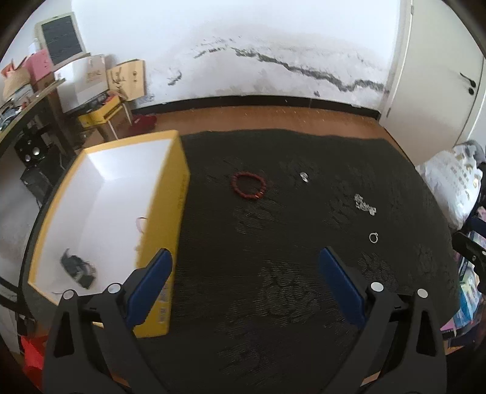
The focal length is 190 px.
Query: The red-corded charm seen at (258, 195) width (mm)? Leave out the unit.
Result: 67
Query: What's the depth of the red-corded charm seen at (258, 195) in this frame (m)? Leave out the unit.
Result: 0.336
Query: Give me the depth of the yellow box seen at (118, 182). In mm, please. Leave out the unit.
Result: 360
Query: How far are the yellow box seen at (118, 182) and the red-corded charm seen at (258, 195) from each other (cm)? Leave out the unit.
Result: 31.7
